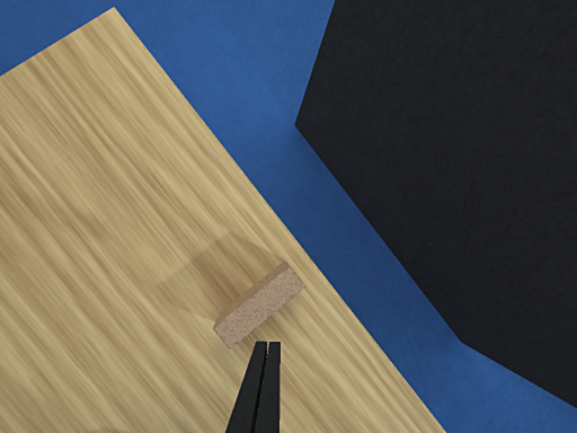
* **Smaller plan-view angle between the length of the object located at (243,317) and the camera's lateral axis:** 38 degrees
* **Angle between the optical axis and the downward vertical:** 7 degrees
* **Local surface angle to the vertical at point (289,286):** 90 degrees
